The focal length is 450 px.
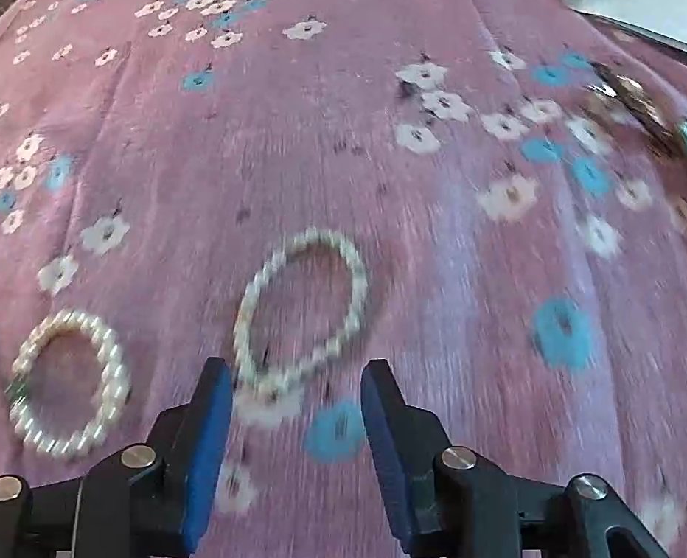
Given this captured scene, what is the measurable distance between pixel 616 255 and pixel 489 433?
9.0cm

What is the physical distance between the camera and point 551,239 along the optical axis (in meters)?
0.170

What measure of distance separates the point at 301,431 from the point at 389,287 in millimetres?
62

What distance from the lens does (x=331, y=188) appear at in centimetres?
19.7

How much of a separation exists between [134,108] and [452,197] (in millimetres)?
202

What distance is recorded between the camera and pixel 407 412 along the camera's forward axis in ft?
0.316

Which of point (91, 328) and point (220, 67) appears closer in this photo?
point (91, 328)

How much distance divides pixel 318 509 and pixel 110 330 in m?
0.115

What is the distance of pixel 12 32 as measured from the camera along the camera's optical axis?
15.38 inches

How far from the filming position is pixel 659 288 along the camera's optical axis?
0.504ft

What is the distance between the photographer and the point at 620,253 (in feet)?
0.535

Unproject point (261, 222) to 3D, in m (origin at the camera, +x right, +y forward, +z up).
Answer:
(-0.036, 0.194, 0.025)

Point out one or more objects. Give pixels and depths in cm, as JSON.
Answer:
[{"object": "hair clip", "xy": [632, 106], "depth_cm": 19.2}]

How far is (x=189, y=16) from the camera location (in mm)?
300

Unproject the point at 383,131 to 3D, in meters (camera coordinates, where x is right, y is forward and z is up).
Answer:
(0.020, 0.209, 0.070)

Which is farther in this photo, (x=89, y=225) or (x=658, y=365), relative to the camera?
(x=89, y=225)

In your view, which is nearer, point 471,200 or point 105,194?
point 471,200

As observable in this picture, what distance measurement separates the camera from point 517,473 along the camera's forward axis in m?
0.133
